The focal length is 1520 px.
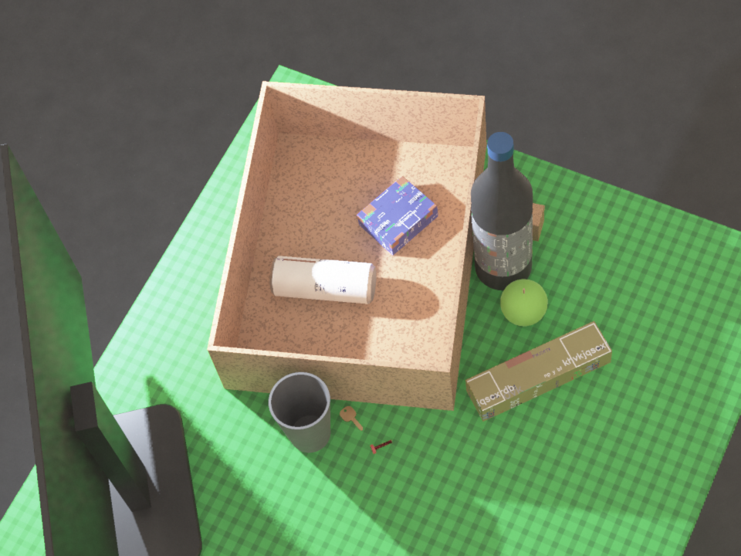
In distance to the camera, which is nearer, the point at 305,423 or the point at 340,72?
the point at 305,423

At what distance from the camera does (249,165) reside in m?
1.981

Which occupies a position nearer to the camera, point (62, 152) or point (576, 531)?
point (576, 531)

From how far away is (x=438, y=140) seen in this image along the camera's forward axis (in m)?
2.100

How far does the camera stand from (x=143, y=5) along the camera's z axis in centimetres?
334.9

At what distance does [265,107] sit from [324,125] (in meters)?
0.100

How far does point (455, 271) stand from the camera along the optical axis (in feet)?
6.609

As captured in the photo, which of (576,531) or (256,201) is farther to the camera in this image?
(256,201)

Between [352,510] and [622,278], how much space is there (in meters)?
0.470

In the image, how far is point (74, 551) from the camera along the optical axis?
1.516m

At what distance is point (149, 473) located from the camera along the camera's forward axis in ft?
6.273

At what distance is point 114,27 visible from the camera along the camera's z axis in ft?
10.916

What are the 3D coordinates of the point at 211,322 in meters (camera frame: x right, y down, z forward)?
(-0.211, 0.059, 2.015)

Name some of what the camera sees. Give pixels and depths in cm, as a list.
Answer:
- key (350, 416): 193.2 cm

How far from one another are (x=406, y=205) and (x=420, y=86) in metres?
1.191

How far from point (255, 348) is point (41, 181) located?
131.8 cm

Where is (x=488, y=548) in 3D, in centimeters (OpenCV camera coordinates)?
(14.4, 32.8, 183.8)

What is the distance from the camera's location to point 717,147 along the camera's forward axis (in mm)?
3051
